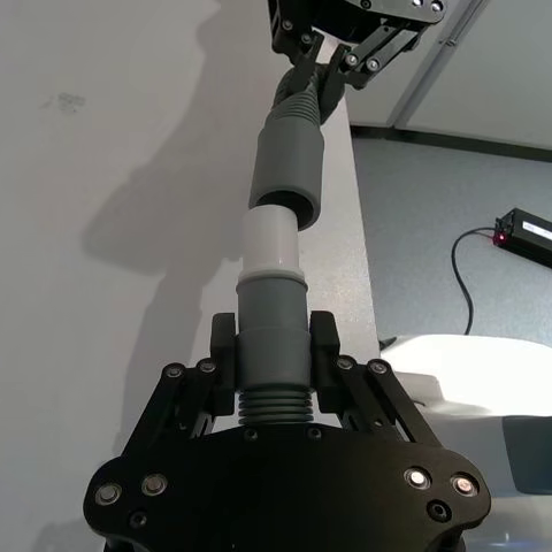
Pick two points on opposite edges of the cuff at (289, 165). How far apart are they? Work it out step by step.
Physical size ≈ 2.8 cm
Endpoints: (256, 160), (323, 171)
Apparent size = √((323 − 256)² + (171 − 160)²) = 68 px
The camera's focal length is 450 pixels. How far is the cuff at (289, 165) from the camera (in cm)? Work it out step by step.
Distance from the camera = focal length × physical size / apparent size = 450 × 2.8 / 68 = 18.5 cm
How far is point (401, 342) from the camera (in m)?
0.806
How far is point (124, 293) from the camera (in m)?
0.259
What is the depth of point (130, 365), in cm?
23.9
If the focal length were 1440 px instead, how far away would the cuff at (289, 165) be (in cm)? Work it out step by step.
Distance from the camera = focal length × physical size / apparent size = 1440 × 2.8 / 68 = 59.3 cm
